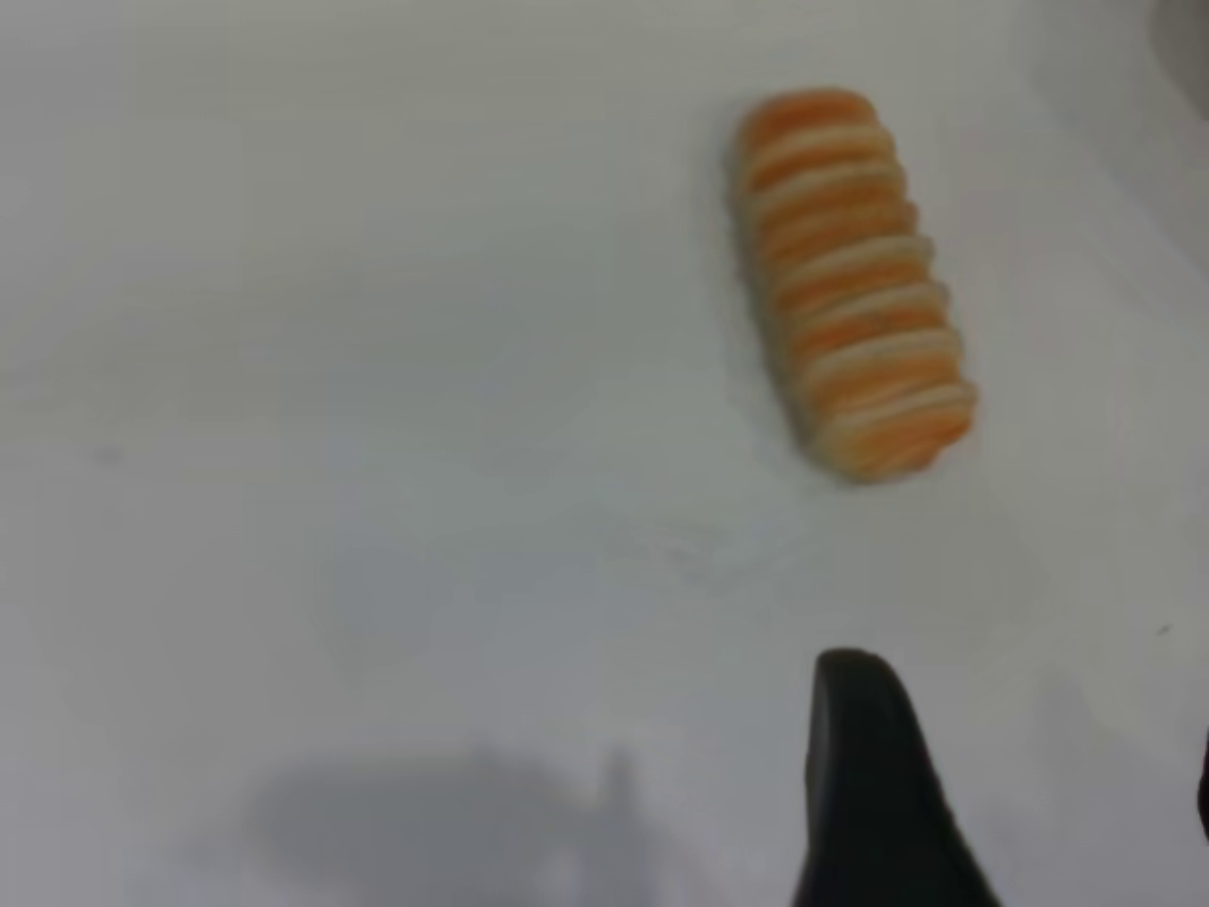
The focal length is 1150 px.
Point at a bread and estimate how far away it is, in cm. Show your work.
Location: (862, 335)
Edge pixels: (797, 94), (902, 472)
Apparent size = √((902 − 797)² + (472 − 94)²) = 392 px
True size ≈ 12.2 cm
Depth = focal length × true size / apparent size = 1150 × 12.2 / 392 = 35.8 cm
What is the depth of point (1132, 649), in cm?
37.6
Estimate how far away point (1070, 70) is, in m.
0.457
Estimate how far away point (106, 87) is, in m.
0.394
